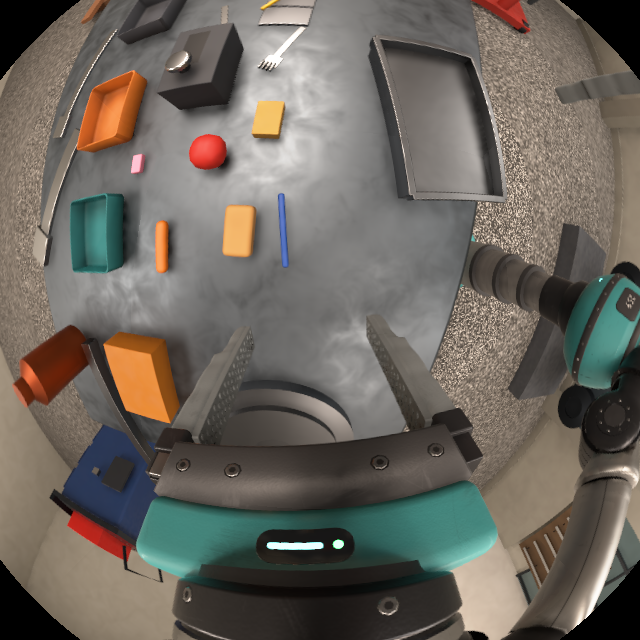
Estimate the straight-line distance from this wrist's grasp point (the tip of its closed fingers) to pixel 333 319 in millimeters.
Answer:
242

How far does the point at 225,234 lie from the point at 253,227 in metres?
0.042

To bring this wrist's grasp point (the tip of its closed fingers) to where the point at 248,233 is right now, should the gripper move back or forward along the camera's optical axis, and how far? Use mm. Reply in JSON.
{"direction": "forward", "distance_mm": 151}

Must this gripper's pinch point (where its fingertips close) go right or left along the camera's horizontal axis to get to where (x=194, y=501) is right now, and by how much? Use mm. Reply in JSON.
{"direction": "left", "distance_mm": 22}

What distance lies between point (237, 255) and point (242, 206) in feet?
0.238

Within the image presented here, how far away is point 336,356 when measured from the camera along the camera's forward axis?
0.437 m

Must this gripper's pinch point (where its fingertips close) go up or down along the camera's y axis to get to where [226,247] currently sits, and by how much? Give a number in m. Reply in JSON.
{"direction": "up", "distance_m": 0.114}

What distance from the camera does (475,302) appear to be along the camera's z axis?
52.86 inches

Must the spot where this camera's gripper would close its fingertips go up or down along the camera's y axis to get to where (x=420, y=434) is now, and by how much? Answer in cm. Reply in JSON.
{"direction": "down", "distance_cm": 2.3}

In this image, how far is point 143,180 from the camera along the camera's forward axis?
0.287m

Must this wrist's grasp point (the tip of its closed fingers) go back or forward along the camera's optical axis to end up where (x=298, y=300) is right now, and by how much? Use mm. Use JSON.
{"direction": "forward", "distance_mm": 223}

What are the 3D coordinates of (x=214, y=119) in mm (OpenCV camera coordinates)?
(-167, -317, 262)

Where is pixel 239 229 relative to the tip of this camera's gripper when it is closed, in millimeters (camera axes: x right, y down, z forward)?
(-107, -137, 147)

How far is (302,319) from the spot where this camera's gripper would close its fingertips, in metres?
0.238

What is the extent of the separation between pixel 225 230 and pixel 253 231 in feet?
0.137

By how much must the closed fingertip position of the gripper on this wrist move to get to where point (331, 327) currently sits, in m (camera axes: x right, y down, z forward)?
(0.027, 0.005, 0.246)

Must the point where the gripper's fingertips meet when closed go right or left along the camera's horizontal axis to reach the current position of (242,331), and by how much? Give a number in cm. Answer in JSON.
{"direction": "left", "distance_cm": 4.4}

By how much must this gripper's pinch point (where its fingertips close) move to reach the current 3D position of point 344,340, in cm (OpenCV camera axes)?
(5.1, 2.8, 25.7)

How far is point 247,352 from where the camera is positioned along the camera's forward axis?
150 mm

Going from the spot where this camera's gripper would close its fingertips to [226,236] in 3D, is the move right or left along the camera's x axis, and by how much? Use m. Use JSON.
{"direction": "left", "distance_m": 0.128}
